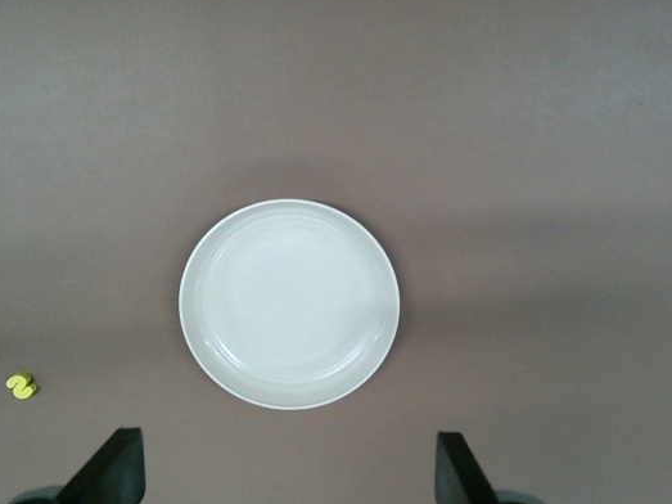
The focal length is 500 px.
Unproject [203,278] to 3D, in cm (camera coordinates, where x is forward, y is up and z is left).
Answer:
(45.4, -2.4, 12.2)

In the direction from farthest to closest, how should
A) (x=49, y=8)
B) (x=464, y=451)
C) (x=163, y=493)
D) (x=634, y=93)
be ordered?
(x=163, y=493) → (x=634, y=93) → (x=49, y=8) → (x=464, y=451)

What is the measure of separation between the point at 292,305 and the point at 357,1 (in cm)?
27.3

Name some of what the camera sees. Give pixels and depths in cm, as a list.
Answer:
- beige plate (289, 304): 46.9 cm

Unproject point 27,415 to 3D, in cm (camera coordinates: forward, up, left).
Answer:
(48.7, -16.5, 31.0)

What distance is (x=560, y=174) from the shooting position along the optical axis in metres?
0.46

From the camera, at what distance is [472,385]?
0.49m

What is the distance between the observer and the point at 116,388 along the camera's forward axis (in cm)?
48.4

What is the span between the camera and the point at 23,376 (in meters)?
0.47

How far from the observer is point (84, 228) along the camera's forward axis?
17.81 inches

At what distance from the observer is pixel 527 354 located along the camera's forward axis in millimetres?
488

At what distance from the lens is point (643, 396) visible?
50.0cm

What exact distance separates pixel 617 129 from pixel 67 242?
512mm

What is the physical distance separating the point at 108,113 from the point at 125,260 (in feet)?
0.43

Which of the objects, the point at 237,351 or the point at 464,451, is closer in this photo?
the point at 464,451

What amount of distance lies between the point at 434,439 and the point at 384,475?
6.5 cm

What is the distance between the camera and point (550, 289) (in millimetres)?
477

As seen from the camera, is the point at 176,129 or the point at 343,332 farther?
the point at 343,332
